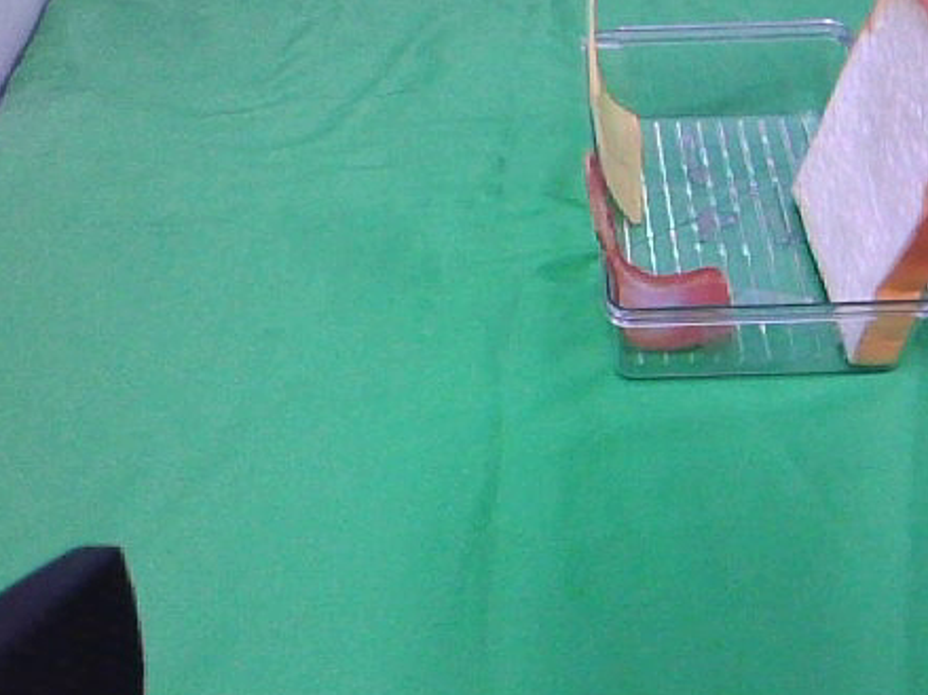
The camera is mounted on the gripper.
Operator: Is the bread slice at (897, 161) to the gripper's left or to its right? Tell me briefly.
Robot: From what I can see, right.
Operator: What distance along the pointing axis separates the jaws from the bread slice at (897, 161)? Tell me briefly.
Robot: I'd say 294 millimetres.
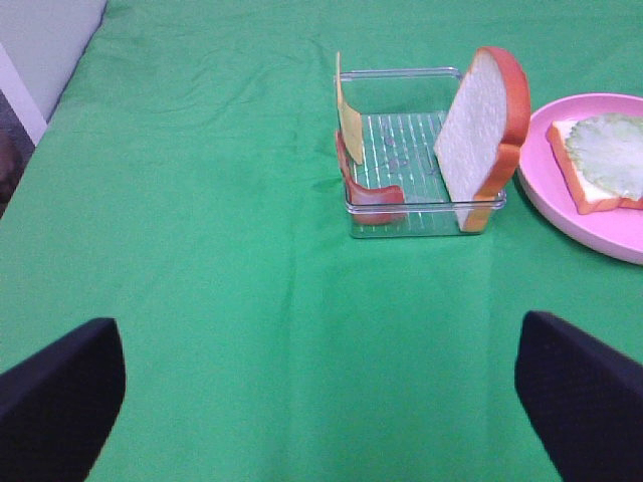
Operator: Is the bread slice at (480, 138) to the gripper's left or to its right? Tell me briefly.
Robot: From what I can see, right.
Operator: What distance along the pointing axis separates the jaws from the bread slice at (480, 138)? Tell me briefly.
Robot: I'd say 299 millimetres.
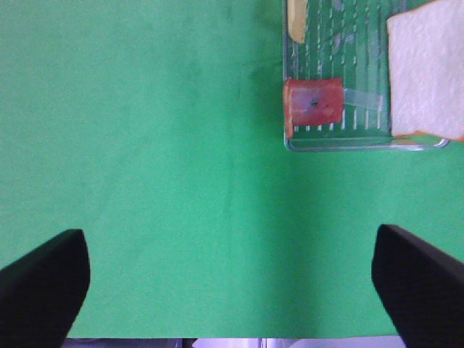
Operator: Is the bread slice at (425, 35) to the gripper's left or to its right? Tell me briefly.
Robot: From what I can see, right.
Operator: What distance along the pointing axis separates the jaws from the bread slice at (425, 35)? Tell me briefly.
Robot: I'd say 191 millimetres.
